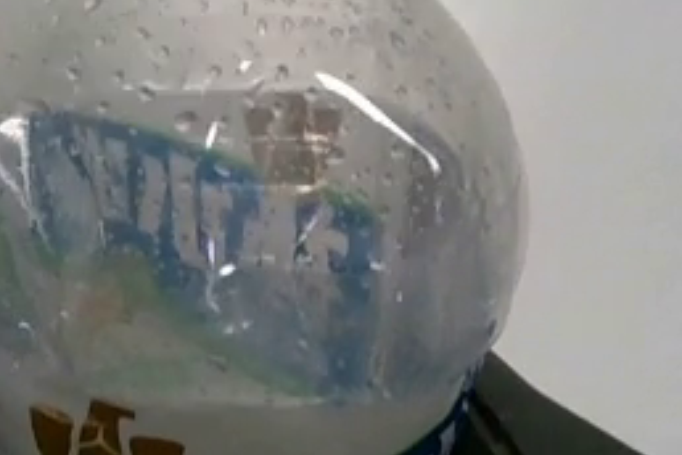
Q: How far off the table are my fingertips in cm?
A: 22.3 cm
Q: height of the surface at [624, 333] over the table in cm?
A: 0.0 cm
